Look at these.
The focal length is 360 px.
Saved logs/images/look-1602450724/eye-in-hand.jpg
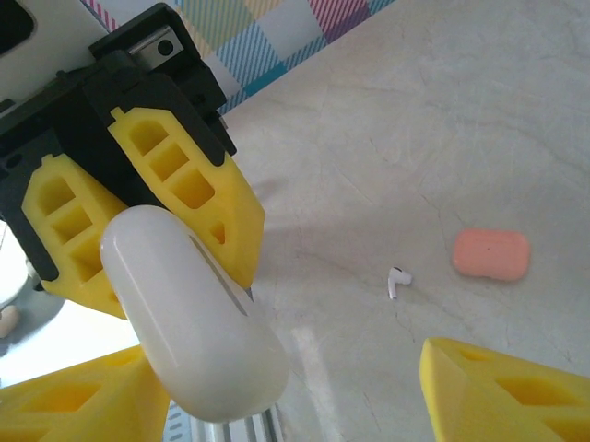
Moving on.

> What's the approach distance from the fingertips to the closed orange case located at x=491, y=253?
8.0 in from the fingertips.
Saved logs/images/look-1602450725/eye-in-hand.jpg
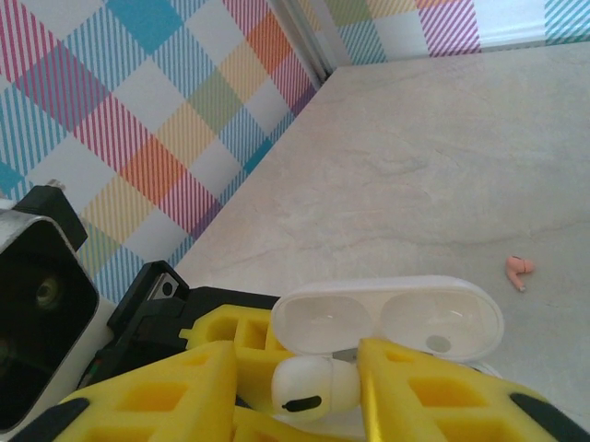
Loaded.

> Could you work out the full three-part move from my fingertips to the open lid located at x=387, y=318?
It's 0.9 in right, 0.3 in up and 0.3 in forward.
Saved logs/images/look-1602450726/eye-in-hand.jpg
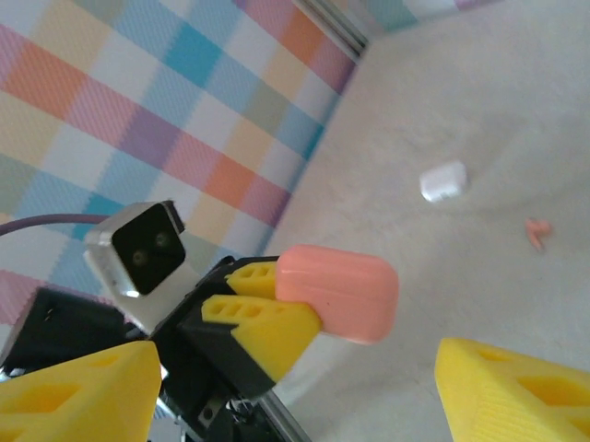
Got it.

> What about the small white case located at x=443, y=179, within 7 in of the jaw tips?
nope
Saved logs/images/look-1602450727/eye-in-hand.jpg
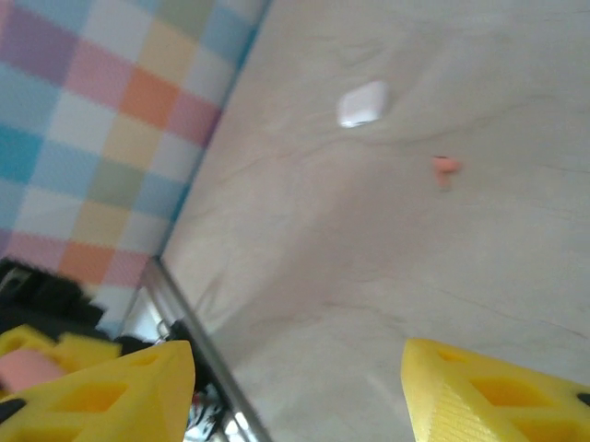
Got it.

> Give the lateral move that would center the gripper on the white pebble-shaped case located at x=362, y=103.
About 3.1 in right, I think.
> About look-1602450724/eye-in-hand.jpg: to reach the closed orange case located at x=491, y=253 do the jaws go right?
yep
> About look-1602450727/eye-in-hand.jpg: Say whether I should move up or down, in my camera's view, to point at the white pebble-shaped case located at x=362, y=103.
Up, in its own frame.
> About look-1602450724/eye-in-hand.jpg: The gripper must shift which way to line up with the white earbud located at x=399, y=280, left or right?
Right!
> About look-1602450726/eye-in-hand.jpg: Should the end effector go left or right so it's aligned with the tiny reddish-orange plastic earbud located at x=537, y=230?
right
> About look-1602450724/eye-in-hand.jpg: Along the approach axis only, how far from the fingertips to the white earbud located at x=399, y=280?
9.1 in ahead.
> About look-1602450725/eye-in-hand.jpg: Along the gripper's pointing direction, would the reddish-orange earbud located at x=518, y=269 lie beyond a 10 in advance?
nope
